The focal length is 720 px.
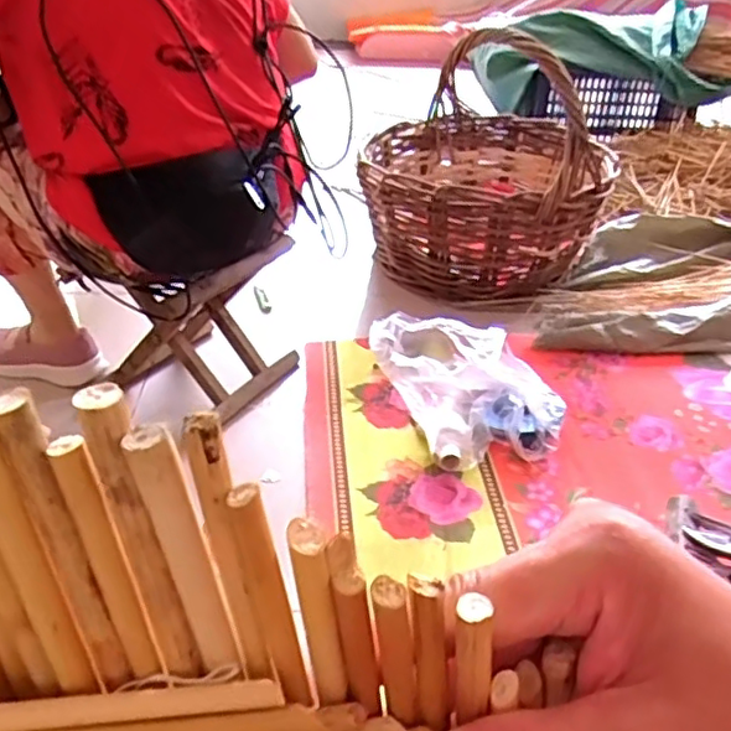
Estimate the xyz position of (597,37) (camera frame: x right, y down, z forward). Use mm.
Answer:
(565, -796, 1789)

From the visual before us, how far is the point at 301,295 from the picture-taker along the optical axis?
1539 millimetres

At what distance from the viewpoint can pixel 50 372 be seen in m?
1.241

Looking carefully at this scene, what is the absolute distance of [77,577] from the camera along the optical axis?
0.166 metres

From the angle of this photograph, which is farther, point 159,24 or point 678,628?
point 159,24

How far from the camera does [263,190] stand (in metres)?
0.988

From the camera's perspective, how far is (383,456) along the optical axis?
111.2 cm

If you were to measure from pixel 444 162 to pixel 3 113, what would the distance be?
37.70 inches

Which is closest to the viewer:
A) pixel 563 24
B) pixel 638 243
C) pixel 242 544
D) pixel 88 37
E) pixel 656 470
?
pixel 242 544

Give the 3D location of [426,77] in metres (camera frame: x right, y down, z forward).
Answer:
(0.210, -0.983, 2.519)

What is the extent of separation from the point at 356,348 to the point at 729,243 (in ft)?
2.928

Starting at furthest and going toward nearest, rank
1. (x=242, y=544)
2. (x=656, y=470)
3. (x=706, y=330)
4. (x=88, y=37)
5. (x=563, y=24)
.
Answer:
1. (x=563, y=24)
2. (x=706, y=330)
3. (x=656, y=470)
4. (x=88, y=37)
5. (x=242, y=544)

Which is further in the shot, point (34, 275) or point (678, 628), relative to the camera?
point (34, 275)

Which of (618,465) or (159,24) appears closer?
(159,24)

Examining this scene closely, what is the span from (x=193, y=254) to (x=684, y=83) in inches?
55.39

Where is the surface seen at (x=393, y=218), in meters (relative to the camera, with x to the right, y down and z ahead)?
(0.054, -0.283, 1.415)

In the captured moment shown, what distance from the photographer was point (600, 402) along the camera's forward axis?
1.206 metres

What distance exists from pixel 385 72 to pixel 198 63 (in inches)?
69.62

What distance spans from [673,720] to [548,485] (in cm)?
92.2

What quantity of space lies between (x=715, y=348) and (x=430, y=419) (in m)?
0.621

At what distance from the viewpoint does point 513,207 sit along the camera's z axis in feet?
4.318

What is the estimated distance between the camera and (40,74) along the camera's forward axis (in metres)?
0.928

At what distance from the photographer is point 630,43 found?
180.2 cm
